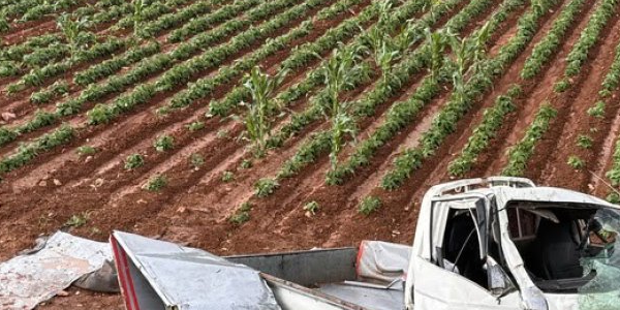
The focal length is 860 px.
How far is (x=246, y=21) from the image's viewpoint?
70.1 ft

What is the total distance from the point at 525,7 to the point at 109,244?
1562cm

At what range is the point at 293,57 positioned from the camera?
18.4m

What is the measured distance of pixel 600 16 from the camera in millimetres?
21167

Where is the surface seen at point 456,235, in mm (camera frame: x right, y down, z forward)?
(1134, 621, 6658)

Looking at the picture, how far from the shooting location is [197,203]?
41.4ft

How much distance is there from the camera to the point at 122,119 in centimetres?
1578

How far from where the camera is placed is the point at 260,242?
37.5 feet

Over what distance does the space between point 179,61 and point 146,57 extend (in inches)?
31.8

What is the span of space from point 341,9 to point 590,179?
35.5 feet

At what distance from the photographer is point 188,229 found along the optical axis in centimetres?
1178

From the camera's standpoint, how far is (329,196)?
503 inches

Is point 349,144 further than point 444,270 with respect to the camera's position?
Yes

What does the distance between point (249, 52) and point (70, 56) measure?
12.8 feet

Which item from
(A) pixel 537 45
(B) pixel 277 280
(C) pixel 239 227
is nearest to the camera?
(B) pixel 277 280

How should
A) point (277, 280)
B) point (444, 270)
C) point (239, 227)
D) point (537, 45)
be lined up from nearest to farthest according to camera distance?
point (444, 270) < point (277, 280) < point (239, 227) < point (537, 45)

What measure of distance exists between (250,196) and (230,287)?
5.14 meters

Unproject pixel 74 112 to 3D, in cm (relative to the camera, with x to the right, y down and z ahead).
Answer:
(-429, -78, 1592)

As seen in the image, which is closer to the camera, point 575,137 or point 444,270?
point 444,270

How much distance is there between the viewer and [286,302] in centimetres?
777

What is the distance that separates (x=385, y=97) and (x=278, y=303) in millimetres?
9435

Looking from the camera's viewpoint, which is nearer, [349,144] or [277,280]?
[277,280]

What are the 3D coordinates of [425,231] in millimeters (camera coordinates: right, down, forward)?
(893, 597, 6659)
